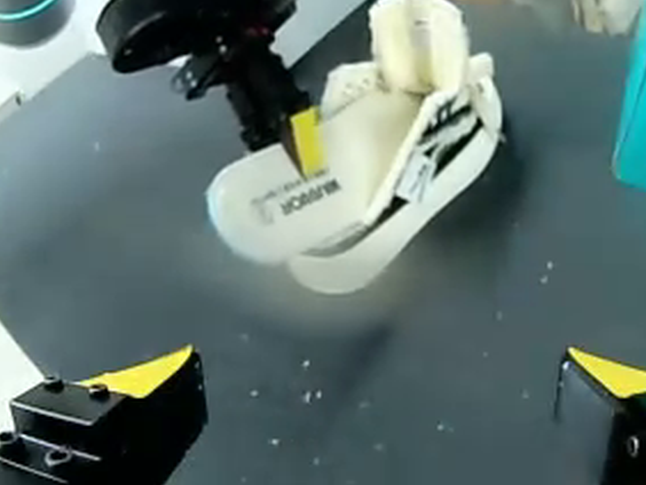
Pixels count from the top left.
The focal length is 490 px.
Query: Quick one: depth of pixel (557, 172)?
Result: 38.3 centimetres
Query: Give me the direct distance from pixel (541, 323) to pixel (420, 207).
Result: 12.1 centimetres
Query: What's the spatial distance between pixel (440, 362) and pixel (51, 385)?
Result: 25.7 centimetres
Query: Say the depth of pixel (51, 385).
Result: 8.2 centimetres
